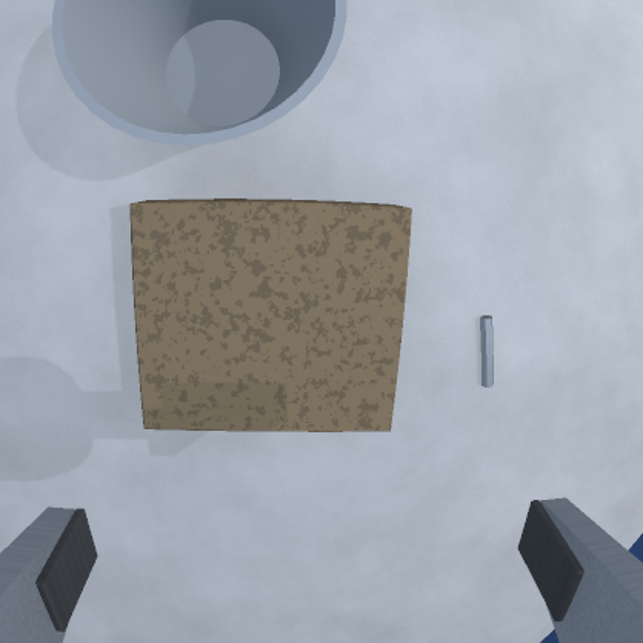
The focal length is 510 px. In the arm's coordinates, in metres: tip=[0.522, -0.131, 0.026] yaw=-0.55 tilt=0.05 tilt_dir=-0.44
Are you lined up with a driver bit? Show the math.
Driver bit: at (486, 351)
Spot straight below the gripper: (288, 359)
Error right in the image: about 0.099 m
Error up in the image: about -0.007 m
Image right, in the arm's axes = (cos(yaw), sin(yaw)) = (cos(-0.55), sin(-0.55)) = (0.853, -0.523)
Image up, in the arm's axes = (-sin(yaw), cos(yaw)) = (0.523, 0.853)
Move = error right * image right + error up * image up = 0.099 * (0.853, -0.523) + (-0.007) * (0.523, 0.853) = (0.081, -0.058) m
New position = tip + move = (0.522, -0.131) + (0.081, -0.058) = (0.603, -0.189) m
Distance to move = sqrt(0.081^2 + (-0.058)^2) = 0.100 m
Lined up (within 0.02 m)? 0.100 >= 0.02, so no
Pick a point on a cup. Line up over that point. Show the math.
Cup: at (194, 62)
Spot straight below the gripper: (288, 359)
Error right in the image: about -0.037 m
Error up in the image: about 0.127 m
Image right, in the arm's axes = (cos(yaw), sin(yaw)) = (cos(-0.55), sin(-0.55)) = (0.853, -0.523)
Image up, in the arm's axes = (-sin(yaw), cos(yaw)) = (0.523, 0.853)
Move = error right * image right + error up * image up = -0.037 * (0.853, -0.523) + 0.127 * (0.523, 0.853) = (0.035, 0.128) m
New position = tip + move = (0.522, -0.131) + (0.035, 0.128) = (0.557, -0.003) m
Distance to move = sqrt(0.035^2 + 0.128^2) = 0.133 m
Lined up before the move (within 0.02 m)? 0.133 >= 0.02, so no
